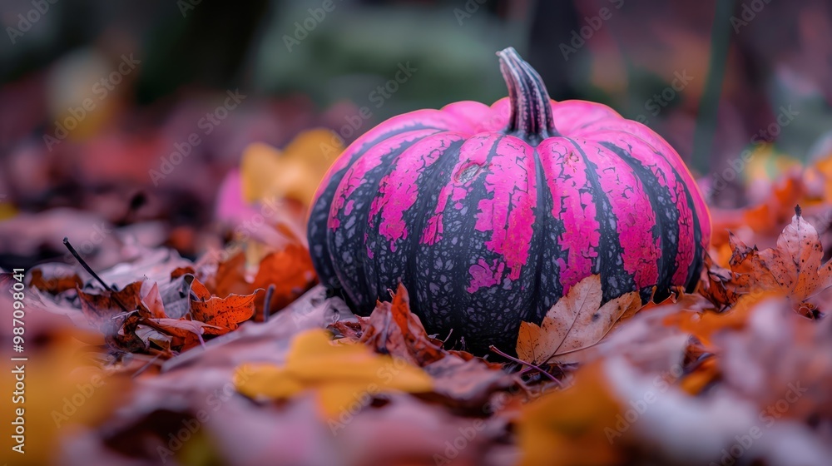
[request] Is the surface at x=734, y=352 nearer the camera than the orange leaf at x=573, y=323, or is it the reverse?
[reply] The surface at x=734, y=352
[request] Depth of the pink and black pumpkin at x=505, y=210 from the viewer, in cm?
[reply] 47.8 centimetres
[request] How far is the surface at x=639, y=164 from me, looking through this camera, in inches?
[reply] 20.2 inches
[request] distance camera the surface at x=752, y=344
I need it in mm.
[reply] 380 millimetres
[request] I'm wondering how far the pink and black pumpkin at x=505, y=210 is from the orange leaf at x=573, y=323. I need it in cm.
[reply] 6.8 centimetres
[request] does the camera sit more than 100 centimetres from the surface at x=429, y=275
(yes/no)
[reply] No
